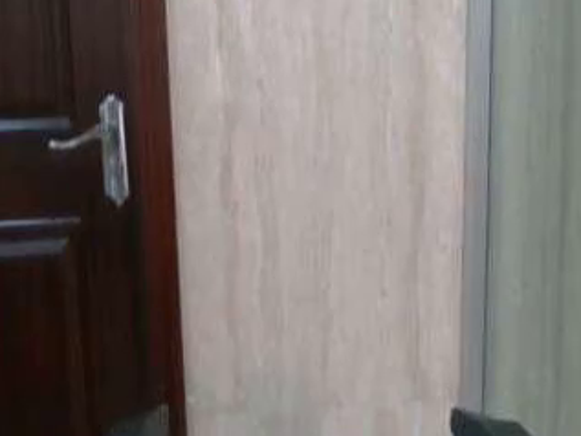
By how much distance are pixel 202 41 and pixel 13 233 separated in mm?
441

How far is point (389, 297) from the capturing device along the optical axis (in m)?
1.045

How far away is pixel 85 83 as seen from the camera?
105.1cm

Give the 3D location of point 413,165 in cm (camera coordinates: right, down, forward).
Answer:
(21.1, -6.6, 102.3)

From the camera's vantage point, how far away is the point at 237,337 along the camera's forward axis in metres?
1.028

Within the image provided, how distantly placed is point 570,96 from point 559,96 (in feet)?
0.087

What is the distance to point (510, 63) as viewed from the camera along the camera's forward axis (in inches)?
36.92

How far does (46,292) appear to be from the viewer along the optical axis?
108.8cm

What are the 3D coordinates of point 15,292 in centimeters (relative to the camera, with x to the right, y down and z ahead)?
(-50.4, 10.3, 108.4)

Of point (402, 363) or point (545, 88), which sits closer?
point (545, 88)

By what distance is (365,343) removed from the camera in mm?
1050

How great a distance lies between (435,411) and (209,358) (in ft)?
1.347

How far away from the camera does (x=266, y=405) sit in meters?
1.045

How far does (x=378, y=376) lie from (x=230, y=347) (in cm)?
26.6

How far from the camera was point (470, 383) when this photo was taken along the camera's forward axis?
1.041 metres

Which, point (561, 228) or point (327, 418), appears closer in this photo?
point (561, 228)

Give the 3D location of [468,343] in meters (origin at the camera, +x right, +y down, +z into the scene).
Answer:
(0.310, 0.165, 1.038)

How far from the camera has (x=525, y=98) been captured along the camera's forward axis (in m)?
0.892

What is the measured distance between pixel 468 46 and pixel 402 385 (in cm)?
45.4

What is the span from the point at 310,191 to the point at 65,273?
1.533 ft
